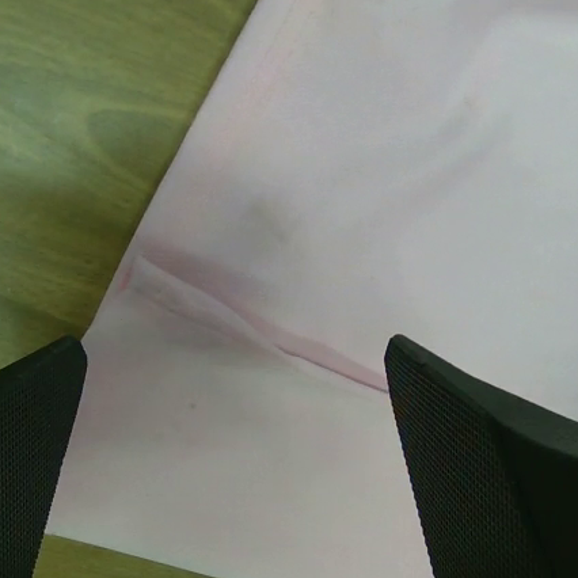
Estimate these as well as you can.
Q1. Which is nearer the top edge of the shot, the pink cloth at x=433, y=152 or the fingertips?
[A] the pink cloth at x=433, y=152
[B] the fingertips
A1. A

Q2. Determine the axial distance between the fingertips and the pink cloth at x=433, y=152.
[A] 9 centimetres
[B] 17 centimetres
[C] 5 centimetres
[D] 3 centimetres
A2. A

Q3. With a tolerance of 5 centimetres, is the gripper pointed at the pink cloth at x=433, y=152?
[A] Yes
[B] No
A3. B

